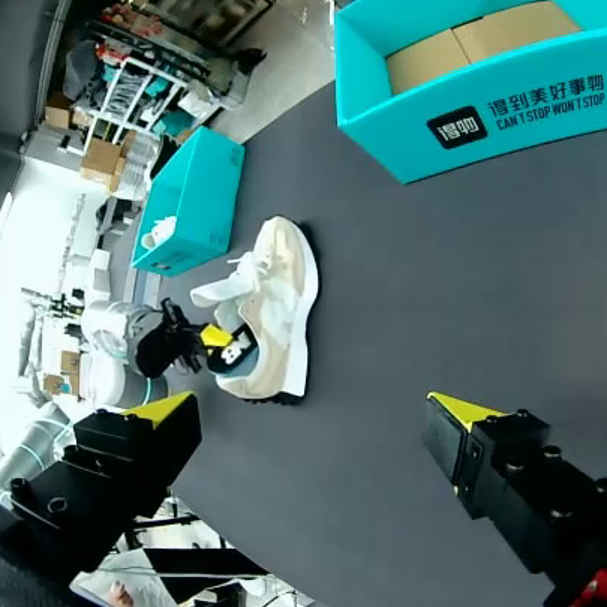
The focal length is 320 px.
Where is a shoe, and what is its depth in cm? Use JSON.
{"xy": [270, 293], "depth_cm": 43.4}
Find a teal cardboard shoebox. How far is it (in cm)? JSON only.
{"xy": [526, 71], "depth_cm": 18.3}
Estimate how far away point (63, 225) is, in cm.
362.2
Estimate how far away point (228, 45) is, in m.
4.11
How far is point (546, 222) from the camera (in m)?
0.26
